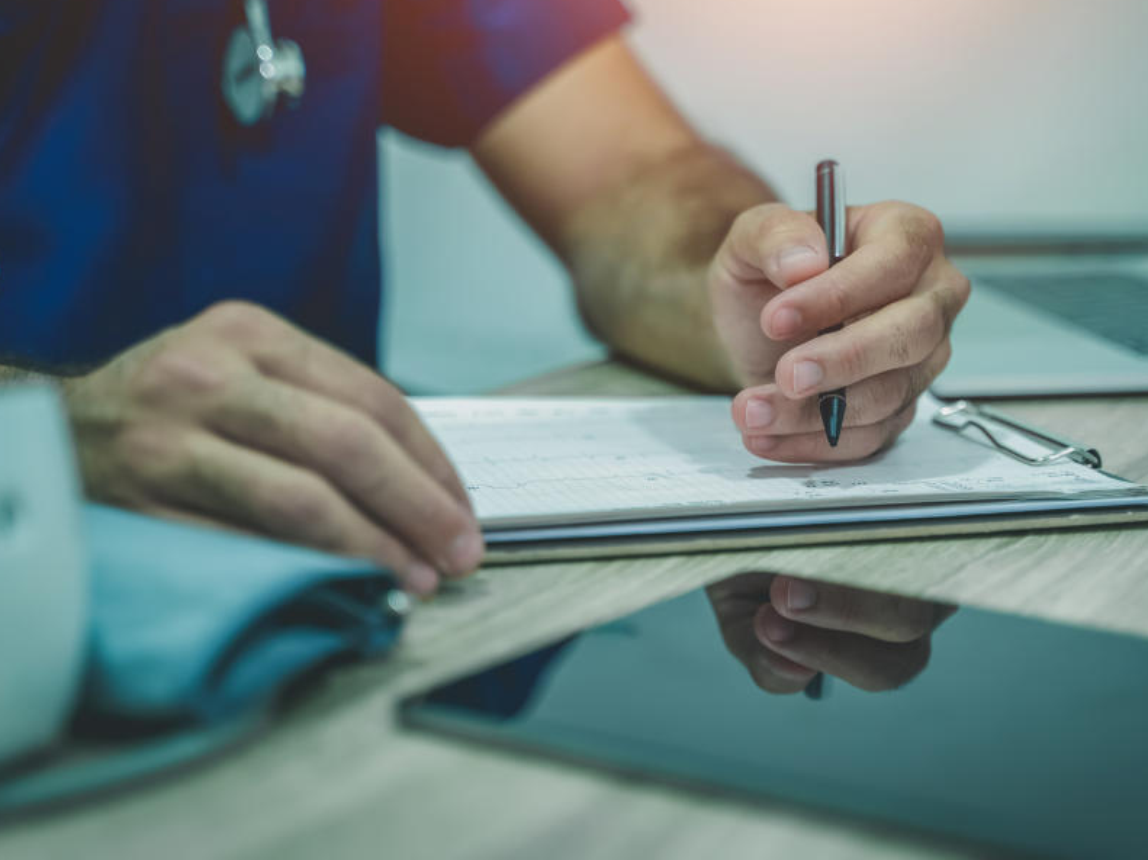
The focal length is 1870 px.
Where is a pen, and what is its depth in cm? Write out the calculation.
Location: (835, 254)
Edge pixels: (832, 161), (832, 445)
Size in the image = 445 - 161 = 284 px
Actual size ≈ 10.8 cm
Depth = focal length × actual size / size in the image = 1870 × 10.8 / 284 = 71.1 cm
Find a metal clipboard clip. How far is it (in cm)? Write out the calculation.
Location: (999, 441)
Edge pixels: (938, 409), (1102, 464)
Size in the image = √((1102 - 938)² + (464 - 409)²) = 173 px
Actual size ≈ 6.8 cm
Depth = focal length × actual size / size in the image = 1870 × 6.8 / 173 = 73.5 cm
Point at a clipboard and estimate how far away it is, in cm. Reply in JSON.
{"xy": [746, 495], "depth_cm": 63.6}
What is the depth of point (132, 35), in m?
0.890
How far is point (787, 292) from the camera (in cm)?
69.3
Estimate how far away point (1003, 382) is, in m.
0.841
